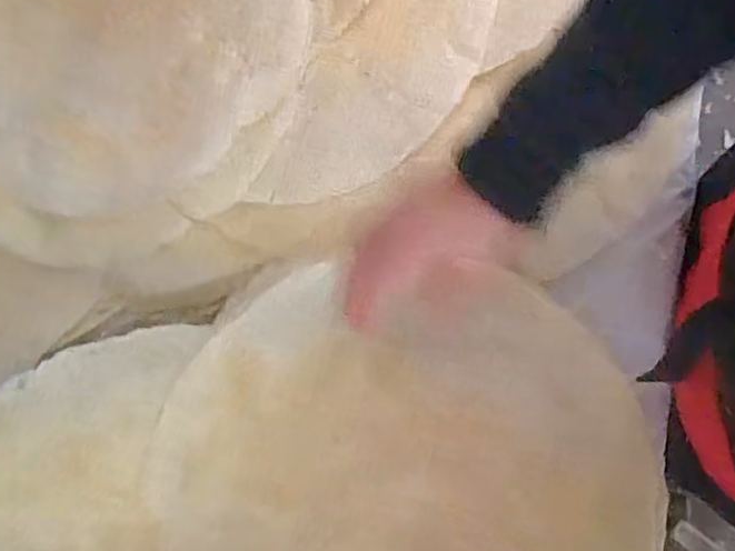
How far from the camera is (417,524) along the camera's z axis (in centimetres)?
52.5

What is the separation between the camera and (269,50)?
1.927 feet

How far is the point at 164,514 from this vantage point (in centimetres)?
55.1

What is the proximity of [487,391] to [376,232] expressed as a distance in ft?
0.509

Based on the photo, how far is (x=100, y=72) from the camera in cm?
62.1

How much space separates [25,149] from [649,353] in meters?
0.540

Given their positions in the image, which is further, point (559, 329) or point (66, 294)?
point (66, 294)

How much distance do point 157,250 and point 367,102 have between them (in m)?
0.207

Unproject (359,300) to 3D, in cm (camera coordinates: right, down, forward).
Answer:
(-0.3, 1.9, 56.4)

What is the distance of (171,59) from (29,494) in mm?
351

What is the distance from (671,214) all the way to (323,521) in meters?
0.370

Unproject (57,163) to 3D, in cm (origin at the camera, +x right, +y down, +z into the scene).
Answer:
(-25.0, -9.3, 63.0)

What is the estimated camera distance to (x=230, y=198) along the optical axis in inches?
23.49

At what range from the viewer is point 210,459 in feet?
1.811

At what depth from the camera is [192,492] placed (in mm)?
549

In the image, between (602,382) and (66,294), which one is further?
(66,294)

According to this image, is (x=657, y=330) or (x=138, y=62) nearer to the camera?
(x=657, y=330)

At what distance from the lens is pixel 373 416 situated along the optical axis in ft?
1.797

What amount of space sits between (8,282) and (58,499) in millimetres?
201

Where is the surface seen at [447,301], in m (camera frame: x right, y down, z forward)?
(0.067, 0.021, 0.567)

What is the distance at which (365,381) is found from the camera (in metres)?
0.552
